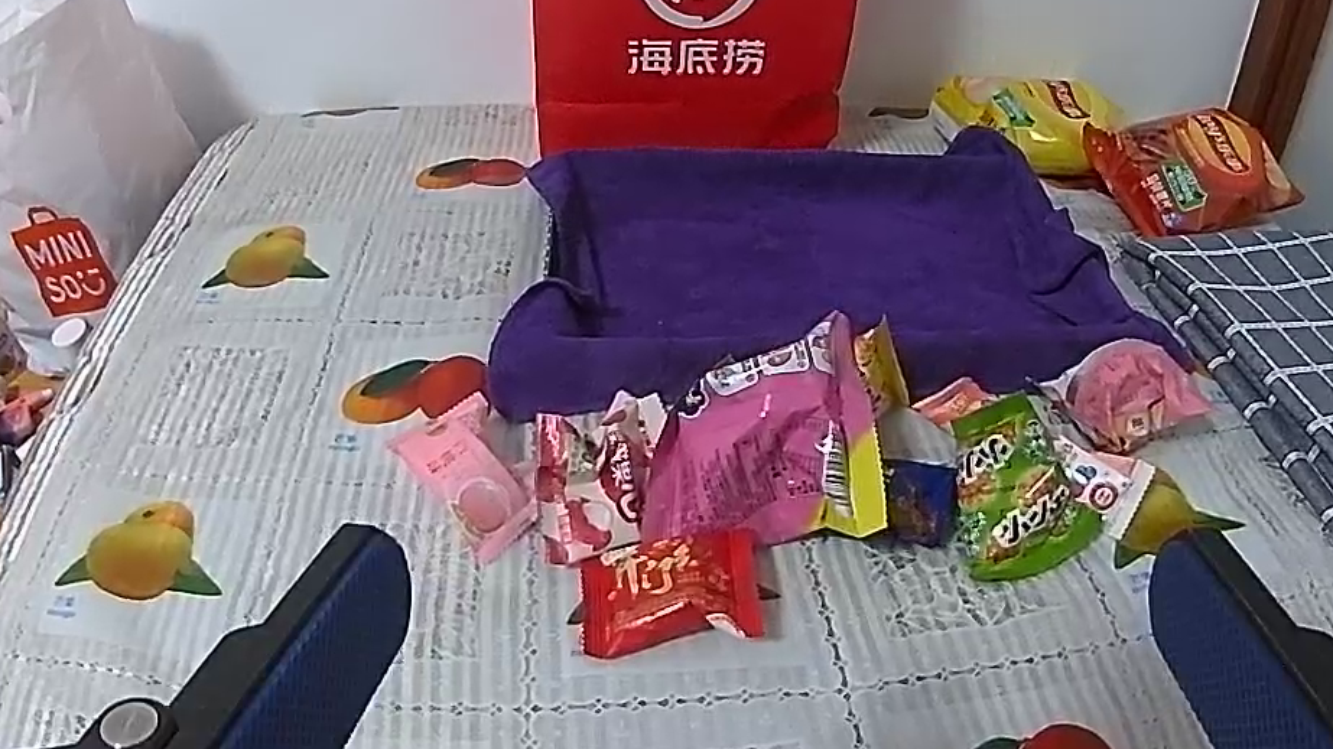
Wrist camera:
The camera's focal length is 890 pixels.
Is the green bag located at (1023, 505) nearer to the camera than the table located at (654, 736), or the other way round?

table

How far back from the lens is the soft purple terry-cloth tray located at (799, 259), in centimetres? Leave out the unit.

55.6

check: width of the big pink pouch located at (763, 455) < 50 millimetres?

Nope

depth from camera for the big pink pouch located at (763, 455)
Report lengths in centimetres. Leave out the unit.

36.2

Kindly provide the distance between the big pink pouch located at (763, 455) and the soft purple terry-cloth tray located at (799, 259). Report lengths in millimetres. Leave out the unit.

213

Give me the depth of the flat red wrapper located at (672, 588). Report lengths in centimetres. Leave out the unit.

32.6

